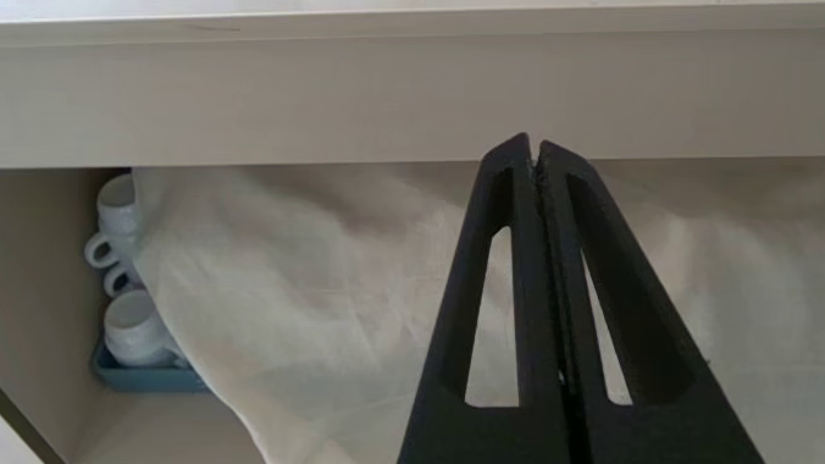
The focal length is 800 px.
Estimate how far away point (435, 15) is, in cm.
39.0
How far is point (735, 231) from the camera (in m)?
0.65
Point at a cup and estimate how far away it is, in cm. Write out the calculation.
Pixel: (137, 335)
Edge pixels: (115, 298), (154, 366)
Size in the image = sqrt((154 - 115)^2 + (366 - 298)^2) = 78 px
Physical size ≈ 7.7 cm
Distance = focal length * physical size / size in the image = 800 * 7.7 / 78 = 79.0 cm
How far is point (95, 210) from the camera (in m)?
0.80
